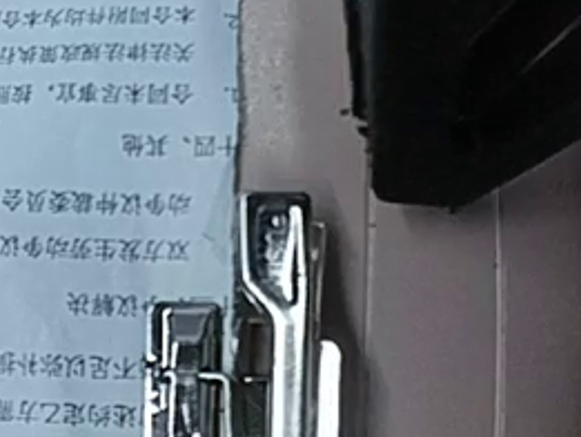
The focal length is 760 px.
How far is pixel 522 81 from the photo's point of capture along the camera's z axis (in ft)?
0.30

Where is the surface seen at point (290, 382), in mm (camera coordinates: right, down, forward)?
(0, 22, 103)

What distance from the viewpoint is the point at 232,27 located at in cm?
12.4

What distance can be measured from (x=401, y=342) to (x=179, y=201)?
0.04 meters

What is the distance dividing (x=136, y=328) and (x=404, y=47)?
6.0 cm

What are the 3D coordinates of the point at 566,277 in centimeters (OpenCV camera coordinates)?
(4.4, 0.9, 11.6)

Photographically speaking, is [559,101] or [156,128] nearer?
[559,101]

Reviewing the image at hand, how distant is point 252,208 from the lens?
0.11 metres

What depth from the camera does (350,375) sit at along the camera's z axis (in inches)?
4.36

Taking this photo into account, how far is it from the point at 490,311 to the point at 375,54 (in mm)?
54

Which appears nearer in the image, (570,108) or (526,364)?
(570,108)

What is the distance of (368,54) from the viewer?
0.08 m

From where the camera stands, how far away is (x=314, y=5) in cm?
12.6

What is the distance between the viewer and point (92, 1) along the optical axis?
124 mm

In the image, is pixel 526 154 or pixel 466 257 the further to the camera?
pixel 466 257

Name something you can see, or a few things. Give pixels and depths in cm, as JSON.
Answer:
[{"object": "tan folder", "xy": [428, 382], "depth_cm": 11.1}, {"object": "metal clip", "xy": [243, 404], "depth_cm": 10.3}]

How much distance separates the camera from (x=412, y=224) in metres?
0.12

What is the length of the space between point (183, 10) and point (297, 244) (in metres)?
0.05
